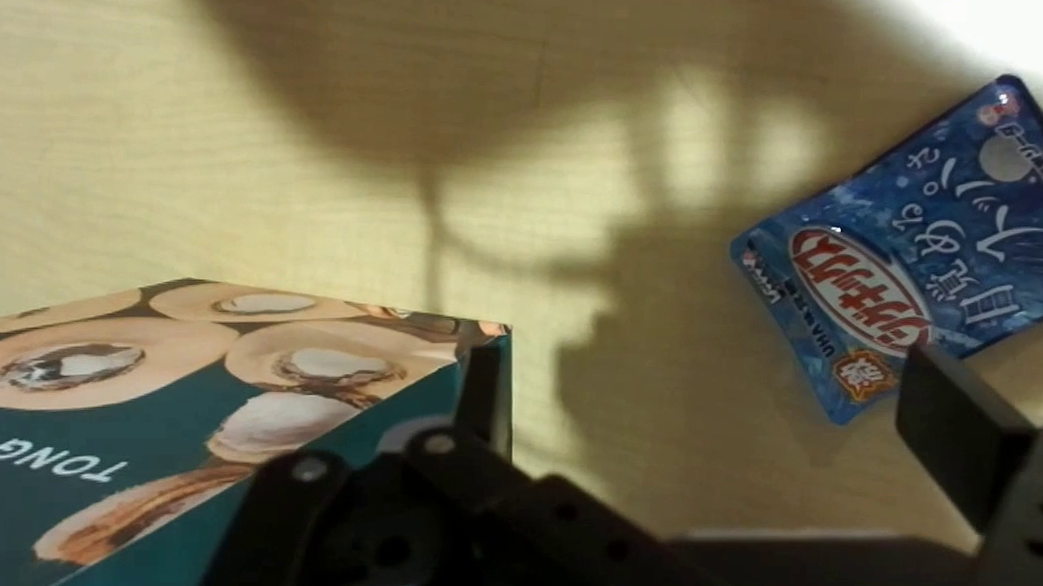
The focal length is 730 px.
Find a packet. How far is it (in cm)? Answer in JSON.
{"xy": [937, 243], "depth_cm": 27.6}
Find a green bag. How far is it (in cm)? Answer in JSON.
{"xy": [157, 483], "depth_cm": 19.8}
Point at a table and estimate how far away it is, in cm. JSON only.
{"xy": [256, 212], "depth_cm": 40.1}
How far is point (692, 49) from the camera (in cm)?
29.9
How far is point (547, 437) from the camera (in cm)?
36.8
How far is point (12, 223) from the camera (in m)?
0.48
